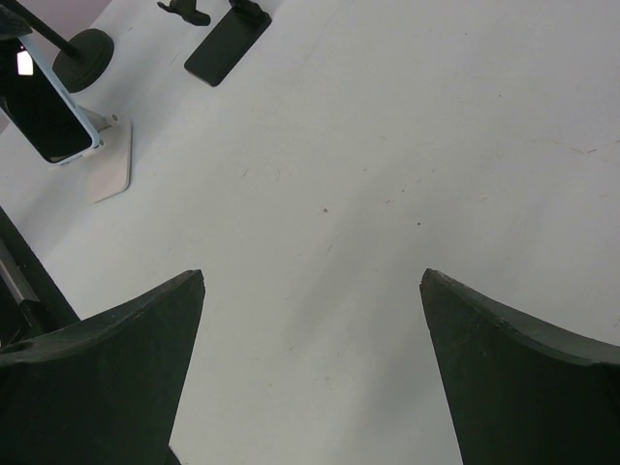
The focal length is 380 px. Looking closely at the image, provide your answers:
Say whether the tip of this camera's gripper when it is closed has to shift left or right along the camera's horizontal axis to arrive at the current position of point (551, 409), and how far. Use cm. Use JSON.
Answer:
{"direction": "right", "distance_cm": 4.4}

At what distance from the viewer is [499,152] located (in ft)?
1.013

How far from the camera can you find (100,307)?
40.8 cm

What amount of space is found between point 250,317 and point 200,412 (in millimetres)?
91

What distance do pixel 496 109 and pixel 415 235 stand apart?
0.432 ft

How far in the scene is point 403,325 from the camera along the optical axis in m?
0.290

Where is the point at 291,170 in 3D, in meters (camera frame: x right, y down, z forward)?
(-0.023, -0.065, 0.378)

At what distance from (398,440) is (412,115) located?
0.888ft

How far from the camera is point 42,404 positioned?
0.064 m

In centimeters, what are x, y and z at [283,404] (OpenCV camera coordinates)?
(-2.5, 13.5, 30.2)

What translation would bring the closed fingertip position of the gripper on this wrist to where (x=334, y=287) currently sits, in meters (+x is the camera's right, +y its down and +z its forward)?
(0.018, 0.027, 0.170)

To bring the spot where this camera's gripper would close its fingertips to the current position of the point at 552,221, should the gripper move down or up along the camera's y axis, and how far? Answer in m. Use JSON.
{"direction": "up", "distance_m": 0.027}

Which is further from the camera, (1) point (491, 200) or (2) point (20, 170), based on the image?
(2) point (20, 170)

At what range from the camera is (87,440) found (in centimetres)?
7.6

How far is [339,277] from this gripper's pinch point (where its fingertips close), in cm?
17.4

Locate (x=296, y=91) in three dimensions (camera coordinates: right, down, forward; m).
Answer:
(-0.019, -0.157, 0.411)

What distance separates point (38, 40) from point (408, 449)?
800mm

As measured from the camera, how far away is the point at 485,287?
278 millimetres

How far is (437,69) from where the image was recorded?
35.8cm

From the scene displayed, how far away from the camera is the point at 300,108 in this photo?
400 mm

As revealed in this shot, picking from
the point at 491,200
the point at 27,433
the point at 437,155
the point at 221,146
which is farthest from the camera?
the point at 221,146

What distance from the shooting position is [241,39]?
46.4 centimetres

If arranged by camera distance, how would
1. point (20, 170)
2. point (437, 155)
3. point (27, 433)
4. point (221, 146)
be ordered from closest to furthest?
point (27, 433)
point (437, 155)
point (221, 146)
point (20, 170)

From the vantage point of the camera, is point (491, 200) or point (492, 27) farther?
point (492, 27)

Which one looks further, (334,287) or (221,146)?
(221,146)

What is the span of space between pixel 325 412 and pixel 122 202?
1.100ft

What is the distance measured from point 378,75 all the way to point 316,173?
0.121m
